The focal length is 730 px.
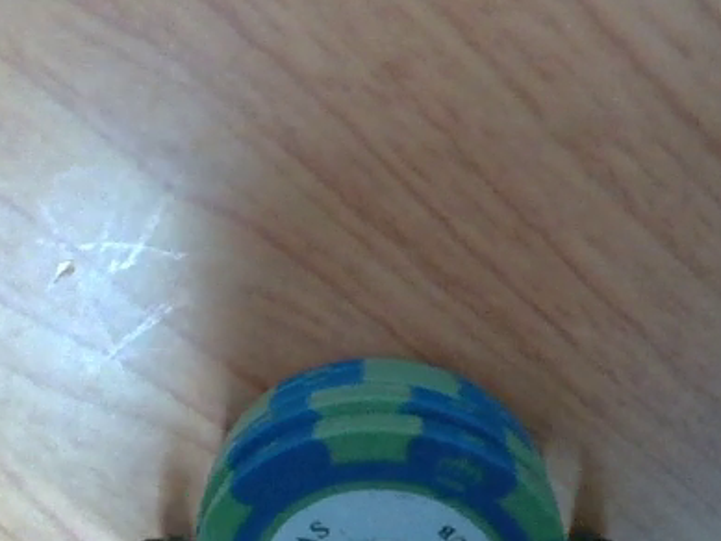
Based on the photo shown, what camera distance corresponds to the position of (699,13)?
6.9 centimetres

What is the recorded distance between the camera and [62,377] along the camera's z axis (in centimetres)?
8.7

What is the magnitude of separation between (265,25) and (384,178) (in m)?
0.019

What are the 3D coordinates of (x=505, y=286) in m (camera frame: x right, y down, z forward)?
(0.016, 0.002, 0.079)

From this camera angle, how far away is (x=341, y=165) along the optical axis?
7.6 centimetres

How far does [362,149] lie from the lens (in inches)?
2.96

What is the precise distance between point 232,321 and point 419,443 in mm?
27

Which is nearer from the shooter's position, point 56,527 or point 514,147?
point 514,147

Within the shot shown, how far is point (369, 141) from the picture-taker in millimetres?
75

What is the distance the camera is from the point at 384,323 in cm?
8.2

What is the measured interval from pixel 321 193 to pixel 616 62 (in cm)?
3.2

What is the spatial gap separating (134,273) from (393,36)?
3.8cm

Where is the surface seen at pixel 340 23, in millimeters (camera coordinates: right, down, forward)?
(-2, -24, 71)

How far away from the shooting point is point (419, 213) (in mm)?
77

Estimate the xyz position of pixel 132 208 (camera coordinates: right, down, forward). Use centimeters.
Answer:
(-2.5, -0.7, 7.9)

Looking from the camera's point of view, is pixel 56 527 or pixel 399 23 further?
pixel 56 527

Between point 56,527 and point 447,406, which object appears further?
point 56,527

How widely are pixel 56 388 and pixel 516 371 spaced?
0.055m

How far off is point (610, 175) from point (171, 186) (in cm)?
4.6

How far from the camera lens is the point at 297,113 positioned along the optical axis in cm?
7.5

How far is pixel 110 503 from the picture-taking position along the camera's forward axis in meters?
0.093
